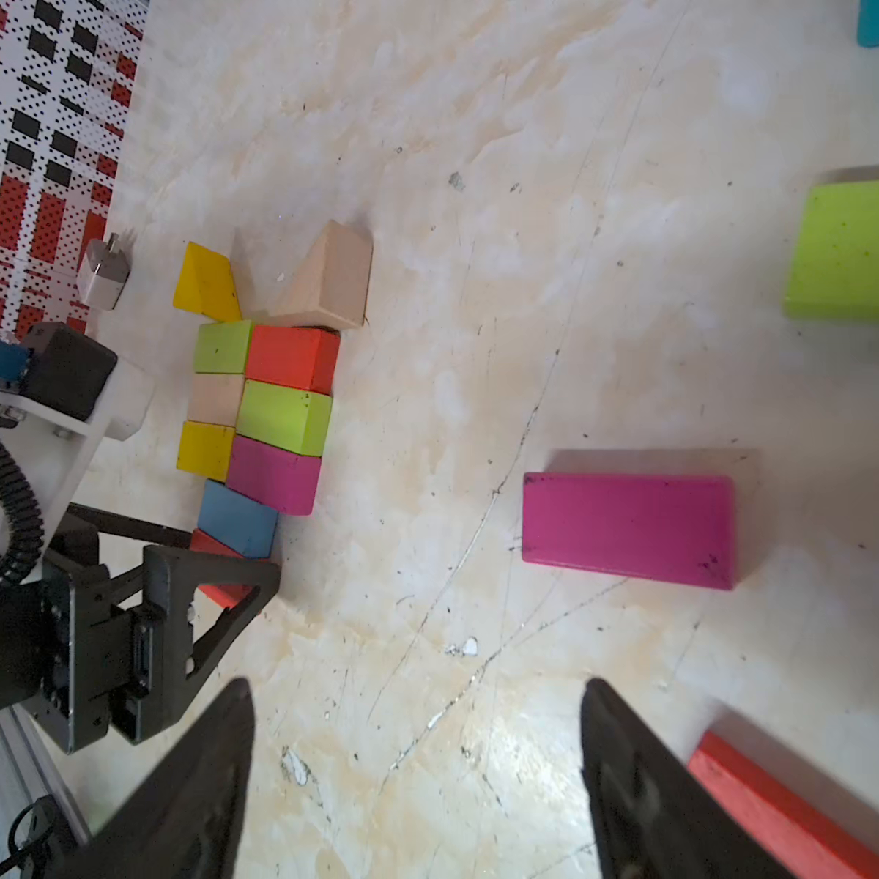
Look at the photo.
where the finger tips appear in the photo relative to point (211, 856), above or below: above
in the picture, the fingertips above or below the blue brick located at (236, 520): below
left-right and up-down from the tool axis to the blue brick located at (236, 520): left: 98mm; down: 76mm
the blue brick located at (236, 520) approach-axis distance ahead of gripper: 162mm
